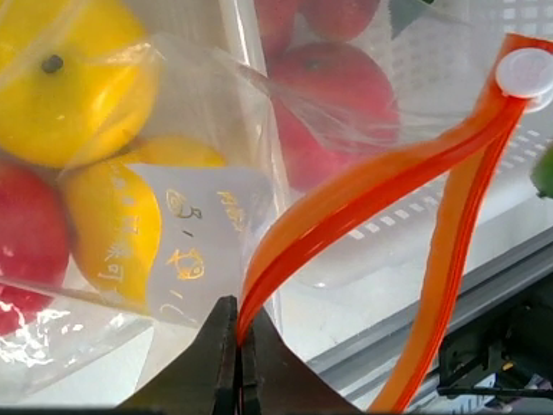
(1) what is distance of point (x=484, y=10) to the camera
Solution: roughly 15.3 in
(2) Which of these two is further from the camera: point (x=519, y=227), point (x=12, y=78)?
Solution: point (x=519, y=227)
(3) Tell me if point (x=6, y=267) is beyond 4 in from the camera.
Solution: yep
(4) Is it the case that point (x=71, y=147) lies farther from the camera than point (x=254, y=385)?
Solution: yep
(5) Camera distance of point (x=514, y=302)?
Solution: roughly 20.9 in
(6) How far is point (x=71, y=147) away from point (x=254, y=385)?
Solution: roughly 6.5 in
